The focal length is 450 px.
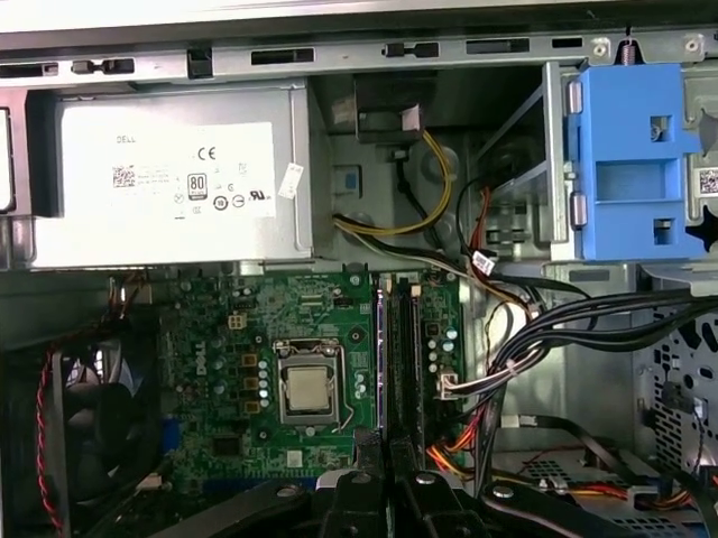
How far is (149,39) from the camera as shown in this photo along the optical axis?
0.186 meters

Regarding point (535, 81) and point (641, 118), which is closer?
point (641, 118)

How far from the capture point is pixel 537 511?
0.092m

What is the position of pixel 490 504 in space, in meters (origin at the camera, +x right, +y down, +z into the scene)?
(0.030, 0.051, 0.097)

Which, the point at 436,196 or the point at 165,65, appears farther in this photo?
the point at 436,196

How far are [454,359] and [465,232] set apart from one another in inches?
3.85

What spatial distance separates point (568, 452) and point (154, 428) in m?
0.302

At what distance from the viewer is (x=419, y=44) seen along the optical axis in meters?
0.188

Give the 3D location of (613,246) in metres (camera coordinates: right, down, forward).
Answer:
(0.107, -0.012, 0.184)

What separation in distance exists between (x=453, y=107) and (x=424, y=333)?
161mm

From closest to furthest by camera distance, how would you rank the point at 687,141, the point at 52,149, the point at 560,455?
1. the point at 687,141
2. the point at 52,149
3. the point at 560,455

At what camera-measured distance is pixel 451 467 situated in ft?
0.897

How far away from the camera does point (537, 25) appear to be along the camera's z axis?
7.27 inches

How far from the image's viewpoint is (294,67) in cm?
19.0

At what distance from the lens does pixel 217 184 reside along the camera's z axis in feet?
0.659

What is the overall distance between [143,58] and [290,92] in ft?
0.211

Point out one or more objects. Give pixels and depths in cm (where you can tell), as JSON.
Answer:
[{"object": "processor socket", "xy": [306, 387], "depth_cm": 33.7}, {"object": "ram", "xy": [380, 358]}, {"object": "grey power supply", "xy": [167, 179], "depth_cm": 20.1}]

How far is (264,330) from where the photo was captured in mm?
344
